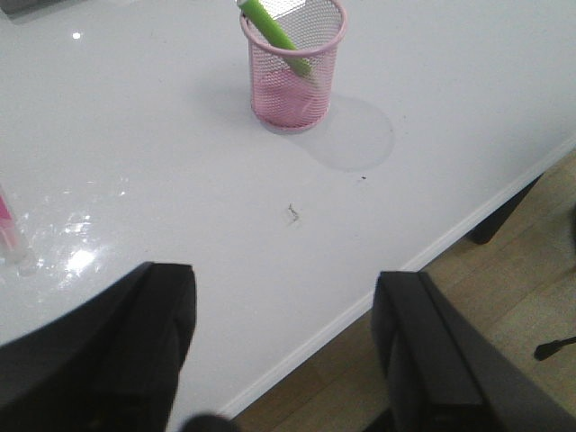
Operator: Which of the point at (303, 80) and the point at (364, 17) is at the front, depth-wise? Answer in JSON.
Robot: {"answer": "point at (303, 80)"}
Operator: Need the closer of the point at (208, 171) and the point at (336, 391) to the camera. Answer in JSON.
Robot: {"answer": "point at (208, 171)"}
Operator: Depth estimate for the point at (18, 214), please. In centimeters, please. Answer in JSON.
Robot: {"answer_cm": 38.1}
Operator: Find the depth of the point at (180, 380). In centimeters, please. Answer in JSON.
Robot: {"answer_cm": 31.4}
